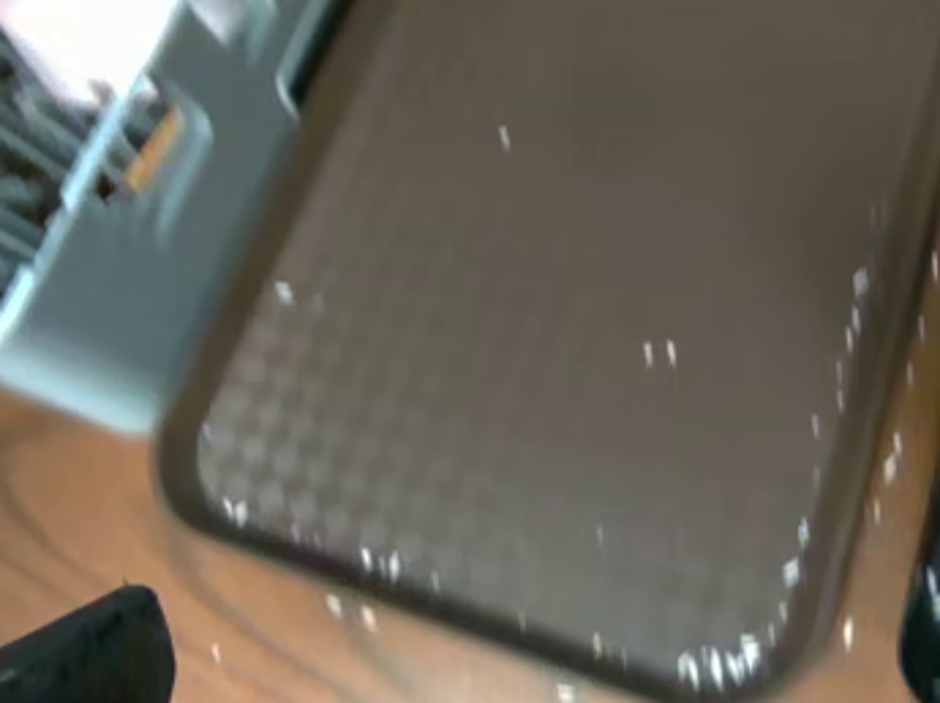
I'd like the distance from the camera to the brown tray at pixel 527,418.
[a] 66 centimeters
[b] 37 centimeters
b
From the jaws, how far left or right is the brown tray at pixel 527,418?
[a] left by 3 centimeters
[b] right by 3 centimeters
a
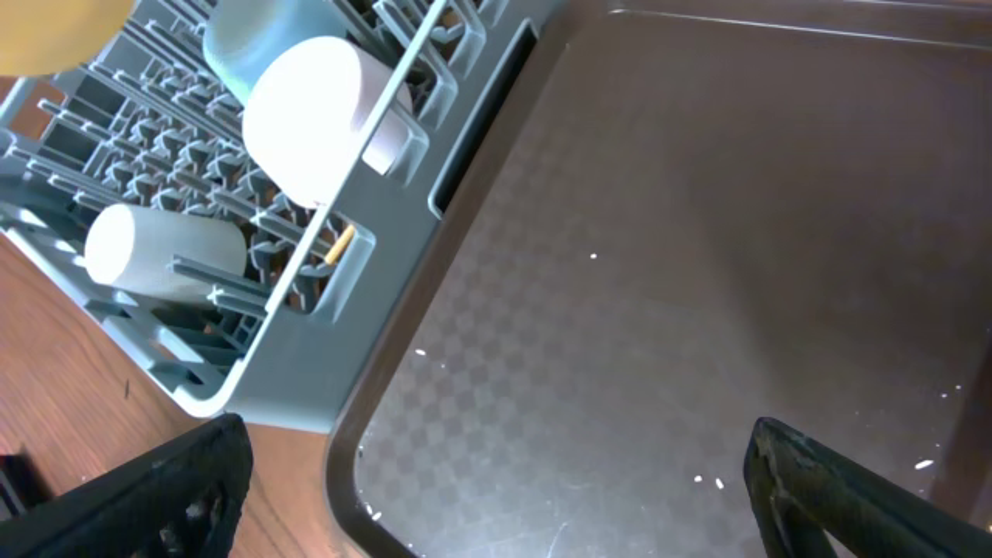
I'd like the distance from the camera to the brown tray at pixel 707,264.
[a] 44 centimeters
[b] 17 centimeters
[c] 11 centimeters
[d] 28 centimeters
d
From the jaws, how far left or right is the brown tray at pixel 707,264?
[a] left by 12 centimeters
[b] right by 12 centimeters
b
